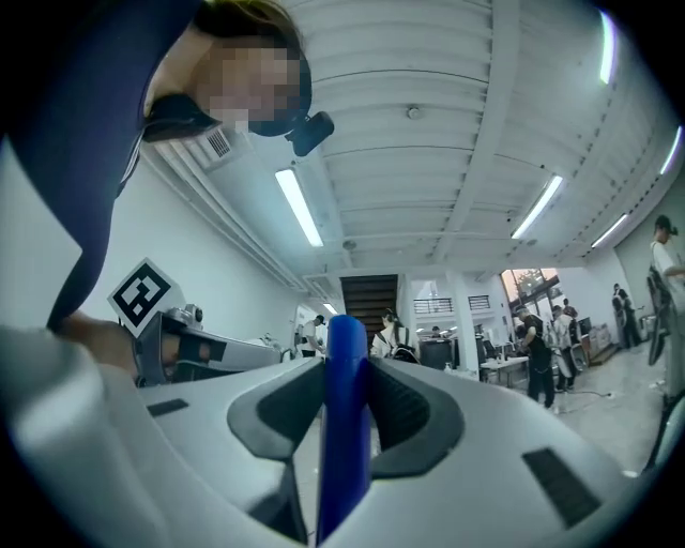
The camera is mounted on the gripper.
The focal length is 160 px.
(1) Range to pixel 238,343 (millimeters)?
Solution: 156 millimeters.
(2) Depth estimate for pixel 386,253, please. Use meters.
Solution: 3.080 meters.
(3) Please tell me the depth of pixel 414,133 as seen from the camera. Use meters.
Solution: 1.201 meters.
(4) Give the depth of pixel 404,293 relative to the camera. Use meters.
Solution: 3.397 meters.
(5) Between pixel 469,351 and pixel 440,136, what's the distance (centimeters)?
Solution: 303.0 centimeters.
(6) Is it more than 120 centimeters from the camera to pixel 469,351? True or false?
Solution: True.
